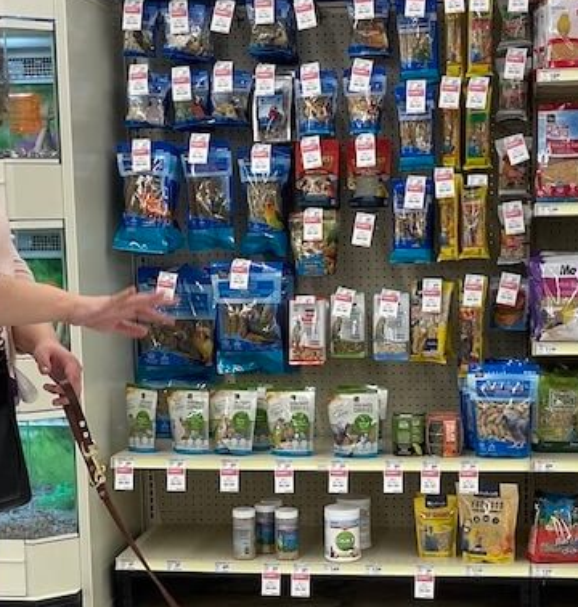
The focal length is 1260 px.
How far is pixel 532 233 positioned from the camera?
470 centimetres

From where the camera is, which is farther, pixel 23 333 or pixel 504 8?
pixel 504 8

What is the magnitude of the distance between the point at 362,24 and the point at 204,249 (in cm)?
98

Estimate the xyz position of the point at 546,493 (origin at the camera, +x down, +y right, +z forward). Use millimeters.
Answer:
(683, 929, 4457)

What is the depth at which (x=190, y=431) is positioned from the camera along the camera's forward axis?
4.58 metres

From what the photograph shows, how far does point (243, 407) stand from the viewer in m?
4.55

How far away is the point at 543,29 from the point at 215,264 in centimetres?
141

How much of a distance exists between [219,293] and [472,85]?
1148 mm

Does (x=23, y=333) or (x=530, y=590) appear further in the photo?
(x=530, y=590)

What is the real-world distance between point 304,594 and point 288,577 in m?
0.16

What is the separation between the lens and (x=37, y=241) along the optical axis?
14.3ft

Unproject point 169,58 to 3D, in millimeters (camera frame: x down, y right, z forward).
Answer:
(-874, -427, 4734)

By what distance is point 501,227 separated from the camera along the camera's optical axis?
14.7ft

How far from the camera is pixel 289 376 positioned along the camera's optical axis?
191 inches

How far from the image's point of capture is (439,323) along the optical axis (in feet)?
14.8

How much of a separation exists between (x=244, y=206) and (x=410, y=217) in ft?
2.24

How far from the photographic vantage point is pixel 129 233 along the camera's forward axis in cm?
459

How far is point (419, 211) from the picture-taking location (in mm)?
4510

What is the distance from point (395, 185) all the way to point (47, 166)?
1.24 metres

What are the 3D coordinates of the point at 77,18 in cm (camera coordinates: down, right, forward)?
(-94, -70, 441)
